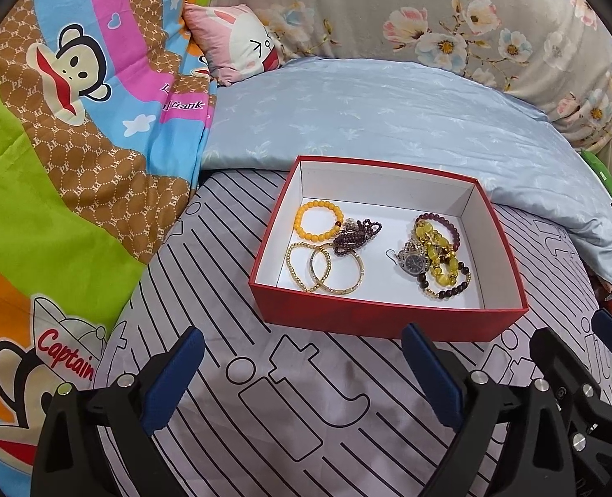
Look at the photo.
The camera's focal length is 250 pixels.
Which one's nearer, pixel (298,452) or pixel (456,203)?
pixel (298,452)
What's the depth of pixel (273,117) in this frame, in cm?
44
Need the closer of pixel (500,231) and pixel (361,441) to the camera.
pixel (361,441)
